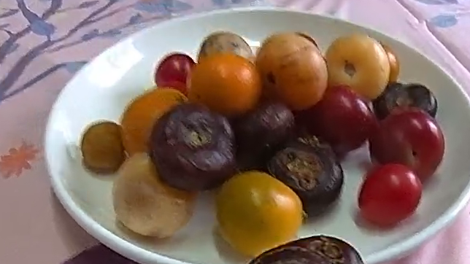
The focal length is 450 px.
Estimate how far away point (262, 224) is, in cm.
18.7
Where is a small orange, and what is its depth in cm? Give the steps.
Location: (225, 81)
Opposite edges: (193, 68), (259, 98)
Span in the image = sqrt((259 - 193)^2 + (98 - 68)^2) = 72 px
True span: about 3.6 cm
Depth = focal length * true span / span in the image = 450 * 3.6 / 72 = 22.5 cm
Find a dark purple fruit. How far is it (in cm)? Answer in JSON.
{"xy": [193, 141], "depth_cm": 19.1}
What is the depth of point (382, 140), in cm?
23.1
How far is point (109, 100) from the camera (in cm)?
27.2
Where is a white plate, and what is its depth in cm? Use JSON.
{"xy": [99, 91], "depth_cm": 26.9}
